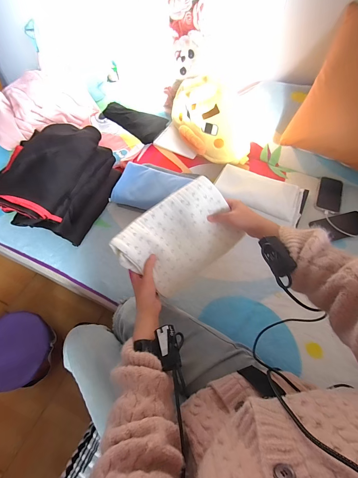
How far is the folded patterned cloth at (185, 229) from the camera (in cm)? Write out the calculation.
Edge pixels: (125, 268), (221, 194)
Actual size ~ 26.8 cm
Size in pixels = sqrt((221 - 125)**2 + (268 - 194)**2) = 121 px
Focal length ~ 250 px
Distance = focal length * actual size / size in pixels = 250 * 26.8 / 121 = 55.4 cm
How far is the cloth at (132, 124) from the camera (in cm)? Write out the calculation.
Edge pixels: (110, 103), (158, 136)
Actual size ~ 23.3 cm
Size in pixels = sqrt((158 - 110)**2 + (136 - 103)**2) = 58 px
Distance = focal length * actual size / size in pixels = 250 * 23.3 / 58 = 100.4 cm
